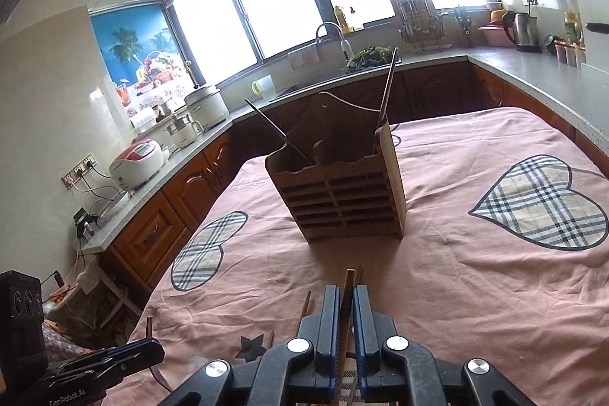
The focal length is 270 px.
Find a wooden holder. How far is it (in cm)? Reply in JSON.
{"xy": [352, 193], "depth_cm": 30.9}
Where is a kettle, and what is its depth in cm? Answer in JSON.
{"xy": [526, 33], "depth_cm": 83.6}
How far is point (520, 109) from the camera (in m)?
0.49
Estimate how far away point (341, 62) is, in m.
1.62
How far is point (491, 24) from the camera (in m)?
1.10
